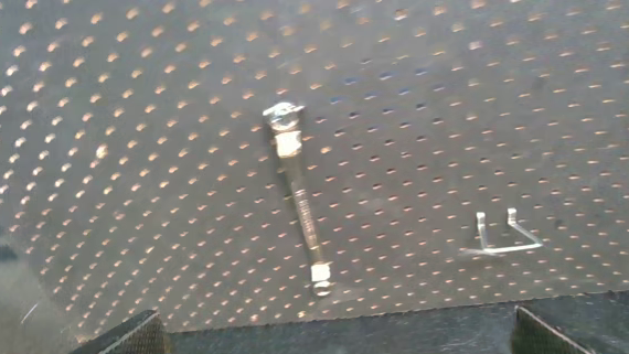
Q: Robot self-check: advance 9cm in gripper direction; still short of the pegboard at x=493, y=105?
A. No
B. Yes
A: B. Yes
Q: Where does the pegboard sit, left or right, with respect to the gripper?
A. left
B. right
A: B. right
